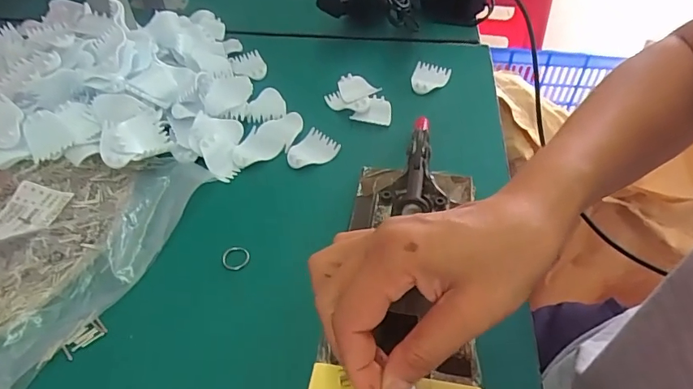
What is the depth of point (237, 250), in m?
0.366
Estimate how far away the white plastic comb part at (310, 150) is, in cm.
44.7
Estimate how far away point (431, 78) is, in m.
0.519
